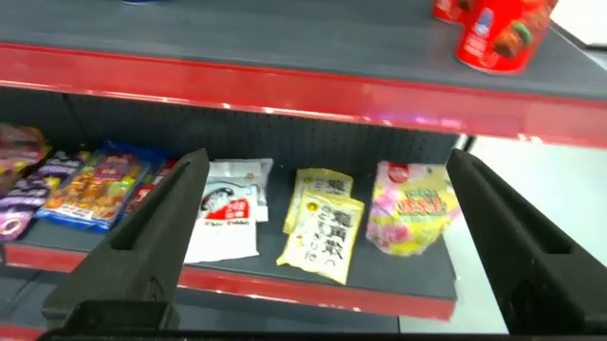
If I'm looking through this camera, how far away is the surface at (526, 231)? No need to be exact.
Its depth is about 8 centimetres.
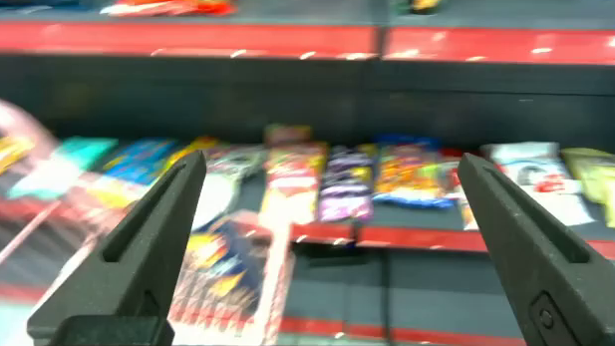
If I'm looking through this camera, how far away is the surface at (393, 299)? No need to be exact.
Its depth is about 100 centimetres.
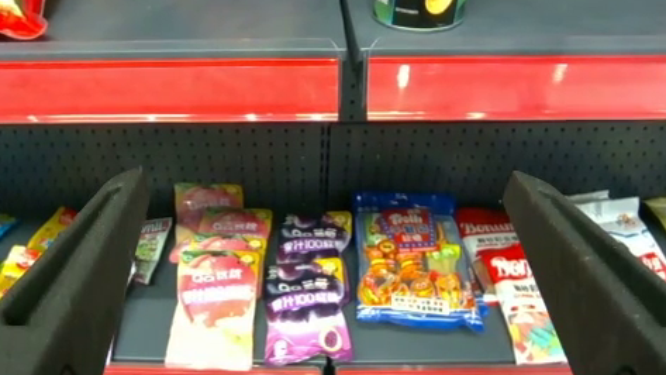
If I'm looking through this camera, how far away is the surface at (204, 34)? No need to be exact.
Its depth is about 31 centimetres.
